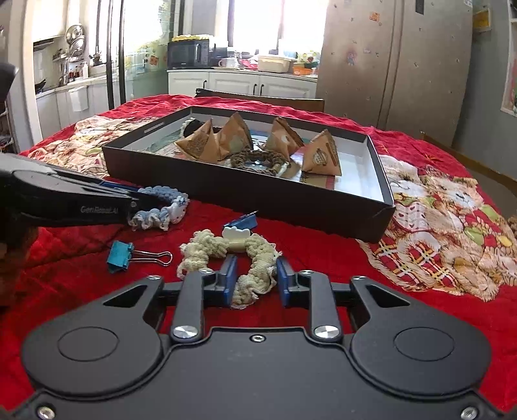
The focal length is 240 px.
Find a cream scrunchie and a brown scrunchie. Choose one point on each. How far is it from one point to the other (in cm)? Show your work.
Cream scrunchie: pixel (205, 245), depth ≈ 15.1 cm
Brown scrunchie: pixel (271, 159), depth ≈ 27.9 cm
Gap across the image ≈ 9.3 cm
Depth gap = 27.9 - 15.1 = 12.8 cm
Total distance = √(gap across the image² + depth gap²) = √(9.3² + 12.8²) = 15.8 cm
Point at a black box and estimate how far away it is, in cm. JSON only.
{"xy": [358, 209], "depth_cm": 18.4}
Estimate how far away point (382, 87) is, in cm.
109.8
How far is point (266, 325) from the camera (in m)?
0.129
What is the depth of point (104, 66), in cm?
242.7
